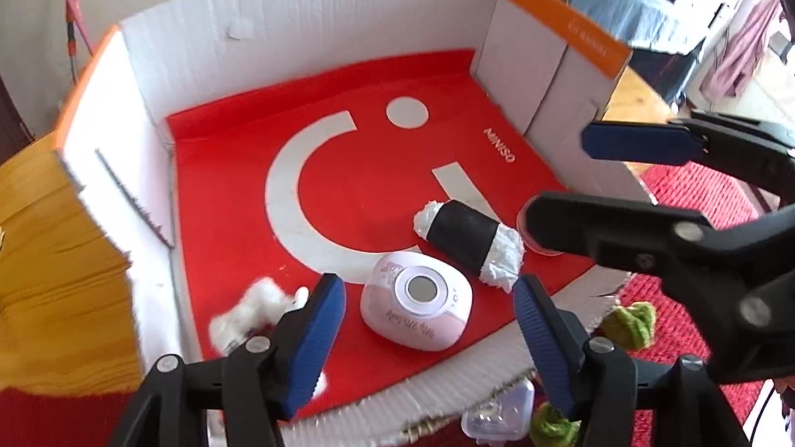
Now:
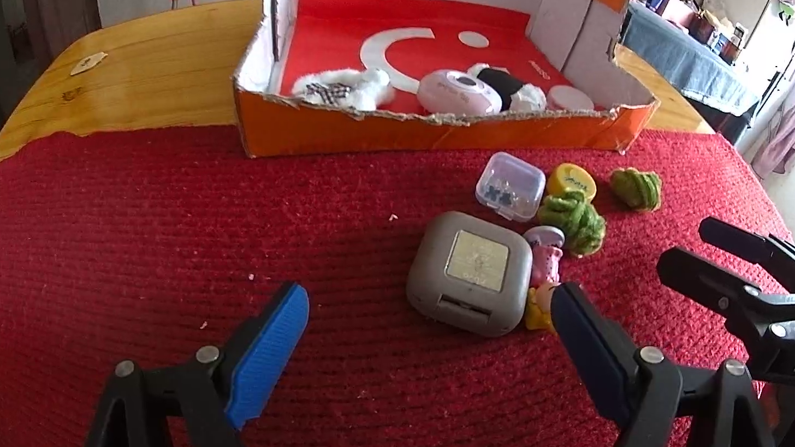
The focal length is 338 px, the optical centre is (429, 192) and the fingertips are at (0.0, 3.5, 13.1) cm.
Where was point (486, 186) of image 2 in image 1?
[471, 417]
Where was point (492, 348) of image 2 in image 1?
out of view
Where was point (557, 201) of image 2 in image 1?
[547, 428]
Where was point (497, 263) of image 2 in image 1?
out of view
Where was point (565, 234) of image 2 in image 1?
out of view
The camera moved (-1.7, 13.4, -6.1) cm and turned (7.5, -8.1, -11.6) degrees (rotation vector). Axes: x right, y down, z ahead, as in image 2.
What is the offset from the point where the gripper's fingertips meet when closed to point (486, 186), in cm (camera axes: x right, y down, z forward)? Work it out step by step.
Same point in image 1: (471, 417)
Lens distortion: too large to triangulate
Depth by eye ≈ 17.7 cm
Right of the camera = (x - centre x) × depth / focal length = (486 - 429) × 17.7 / 338 = 3.0 cm
Down from the camera = (y - centre y) × depth / focal length = (186 - 192) × 17.7 / 338 = -0.3 cm
From the fingertips = (right, down, depth) - fingertips = (3.0, -0.3, 17.7) - (0.0, 3.5, 13.1) = (3.0, -3.8, 4.6) cm
Is that point where the fingertips would close? no
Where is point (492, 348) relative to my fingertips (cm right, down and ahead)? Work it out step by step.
Same point in image 1: out of view, so can't triangulate
Depth by eye ≈ 13.1 cm
Right of the camera ≈ 2.7 cm
Down from the camera ≈ 6.7 cm
From the fingertips = (right, down, depth) - fingertips = (2.7, 6.7, 13.1) - (0.0, 3.5, 13.1) = (2.7, 3.2, 0.0) cm
Is that point where the fingertips would close? no
